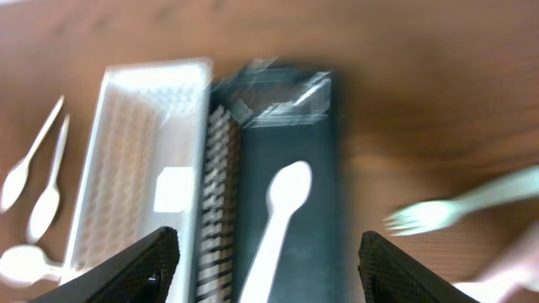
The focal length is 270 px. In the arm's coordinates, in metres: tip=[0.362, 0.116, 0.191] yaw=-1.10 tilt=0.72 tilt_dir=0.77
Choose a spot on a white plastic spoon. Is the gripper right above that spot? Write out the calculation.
White plastic spoon: pixel (289, 189)
Spot straight below the gripper: (315, 232)
Gap right in the image ≈ -0.026 m
Gap up in the image ≈ 0.044 m
Image right, in the arm's axes = (cos(yaw), sin(yaw)) = (cos(-1.10), sin(-1.10)) = (0.454, -0.891)
Image up, in the arm's axes = (-sin(yaw), cos(yaw)) = (0.891, 0.454)
Move = gap right × image right + gap up × image up = -0.026 × (0.454, -0.891) + 0.044 × (0.891, 0.454) = (0.027, 0.043) m
Goal = tip + move = (0.362, 0.116) + (0.027, 0.043) = (0.389, 0.159) m
Length of the move = √(0.027² + 0.043²) = 0.051 m
Lined up (within 0.02 m)? 0.051 ≥ 0.02, so no
